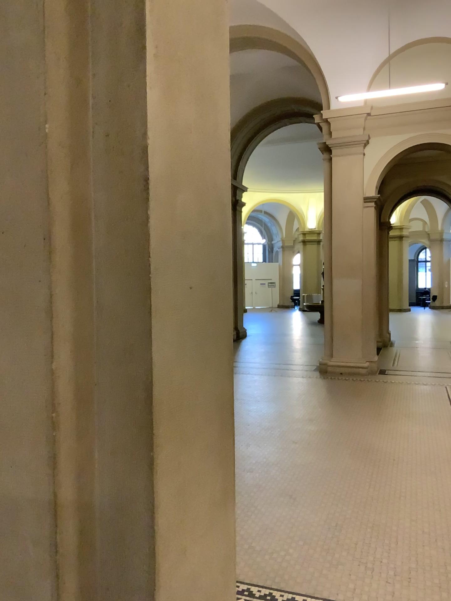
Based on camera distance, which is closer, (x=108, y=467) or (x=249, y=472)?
(x=108, y=467)

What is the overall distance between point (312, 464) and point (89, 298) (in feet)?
11.7

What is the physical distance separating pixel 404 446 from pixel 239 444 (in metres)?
1.58

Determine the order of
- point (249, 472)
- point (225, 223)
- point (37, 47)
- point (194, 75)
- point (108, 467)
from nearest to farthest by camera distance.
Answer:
point (37, 47)
point (108, 467)
point (194, 75)
point (225, 223)
point (249, 472)

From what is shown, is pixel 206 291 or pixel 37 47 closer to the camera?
pixel 37 47

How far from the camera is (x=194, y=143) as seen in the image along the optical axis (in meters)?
1.64

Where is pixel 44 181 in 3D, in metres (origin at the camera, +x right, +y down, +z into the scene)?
(-0.45, -0.28, 1.24)

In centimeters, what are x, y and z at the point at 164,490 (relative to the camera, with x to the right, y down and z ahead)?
(-17, 57, 144)

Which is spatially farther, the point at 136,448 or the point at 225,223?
the point at 225,223

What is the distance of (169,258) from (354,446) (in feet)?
13.0

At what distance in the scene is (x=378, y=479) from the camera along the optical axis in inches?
162

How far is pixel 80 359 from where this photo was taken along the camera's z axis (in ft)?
4.49

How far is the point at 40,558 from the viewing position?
4.20 feet

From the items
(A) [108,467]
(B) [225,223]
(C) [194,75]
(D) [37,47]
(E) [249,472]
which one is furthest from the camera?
(E) [249,472]

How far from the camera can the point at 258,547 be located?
3090mm

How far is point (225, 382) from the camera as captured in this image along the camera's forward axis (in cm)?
190

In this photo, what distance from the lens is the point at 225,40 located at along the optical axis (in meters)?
1.82

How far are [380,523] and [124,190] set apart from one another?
9.94 ft

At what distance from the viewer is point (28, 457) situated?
1279mm

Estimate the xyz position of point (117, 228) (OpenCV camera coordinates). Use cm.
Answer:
(-29, -18, 137)

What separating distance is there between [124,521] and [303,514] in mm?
2440

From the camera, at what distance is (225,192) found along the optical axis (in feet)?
6.08

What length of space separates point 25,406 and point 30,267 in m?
0.36
